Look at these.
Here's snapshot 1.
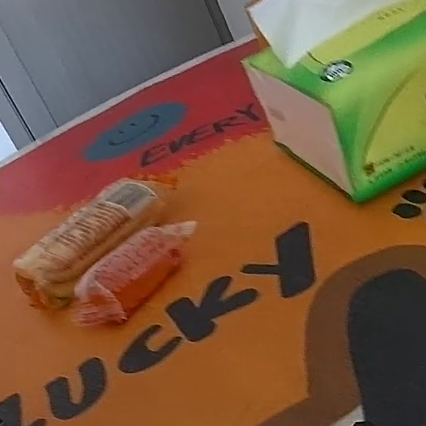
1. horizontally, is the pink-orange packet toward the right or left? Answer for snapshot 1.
Left
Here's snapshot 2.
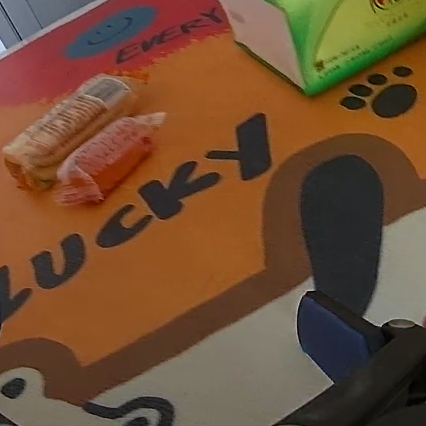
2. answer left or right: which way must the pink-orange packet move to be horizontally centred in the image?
Right
